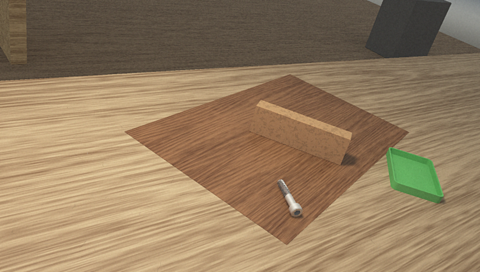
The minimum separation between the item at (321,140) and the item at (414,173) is 6.2 cm.
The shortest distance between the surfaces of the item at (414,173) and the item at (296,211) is 14.8 cm.
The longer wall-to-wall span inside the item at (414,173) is 8.7 cm.
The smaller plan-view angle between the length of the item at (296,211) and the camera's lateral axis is 74°.
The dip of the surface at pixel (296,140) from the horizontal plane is 90°.
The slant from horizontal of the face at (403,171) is 0°.
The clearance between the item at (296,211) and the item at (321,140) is 9.0 cm.
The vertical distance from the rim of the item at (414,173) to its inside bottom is 0.8 cm.
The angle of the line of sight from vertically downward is 61°.
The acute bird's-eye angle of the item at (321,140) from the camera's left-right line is 19°.
